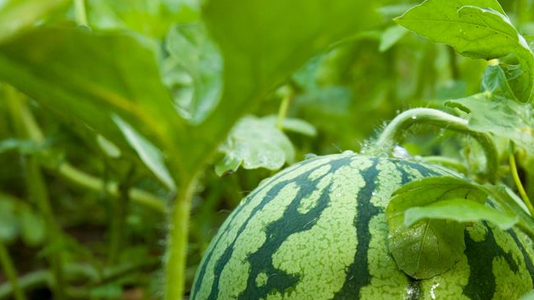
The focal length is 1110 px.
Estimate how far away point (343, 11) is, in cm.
43.6
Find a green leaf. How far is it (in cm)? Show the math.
Position in the image: (94, 83)
Endpoints: (4, 43), (183, 124)
Apparent span = √((183 - 4)² + (124 - 43)²) = 196 px
True span ≈ 8.0 cm
Depth = focal length · true span / apparent span = 1110 · 8.0 / 196 = 45.3 cm
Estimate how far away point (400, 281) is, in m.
0.580
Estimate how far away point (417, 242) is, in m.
0.573
